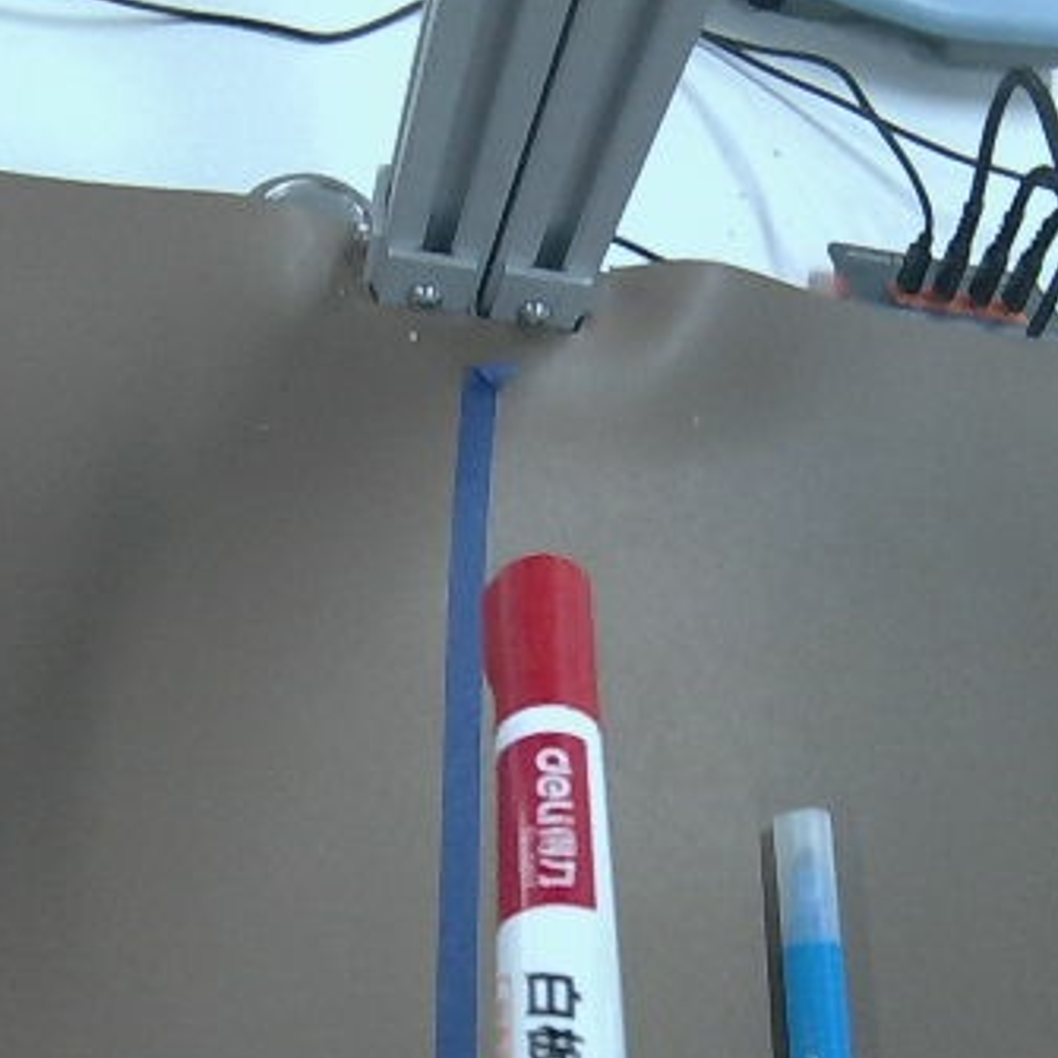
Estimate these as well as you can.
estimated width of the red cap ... 0.016 m
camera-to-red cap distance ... 0.212 m
